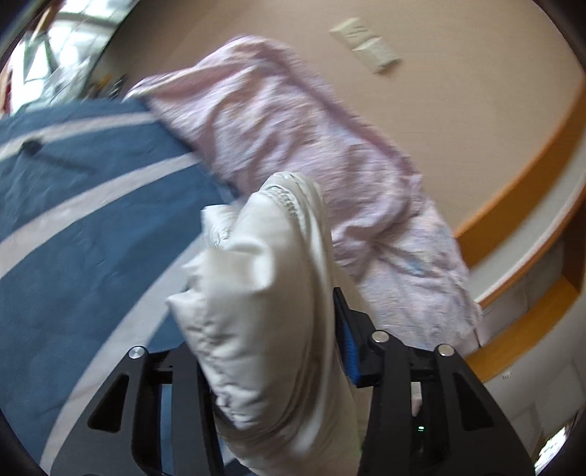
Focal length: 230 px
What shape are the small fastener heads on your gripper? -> The small fastener heads are round.
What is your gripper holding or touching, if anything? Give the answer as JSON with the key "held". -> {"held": "crumpled off-white fabric"}
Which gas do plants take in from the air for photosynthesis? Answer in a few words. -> Carbon dioxide
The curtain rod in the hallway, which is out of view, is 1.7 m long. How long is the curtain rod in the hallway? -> The curtain rod in the hallway is 1.7 m long.
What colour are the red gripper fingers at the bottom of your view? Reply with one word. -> Black
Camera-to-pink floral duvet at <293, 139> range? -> From where the picture was taken, the pink floral duvet at <293, 139> is about 15.7 inches away.
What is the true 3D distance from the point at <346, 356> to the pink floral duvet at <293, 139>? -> As the crow flies, the point at <346, 356> to the pink floral duvet at <293, 139> is 15.5 inches.
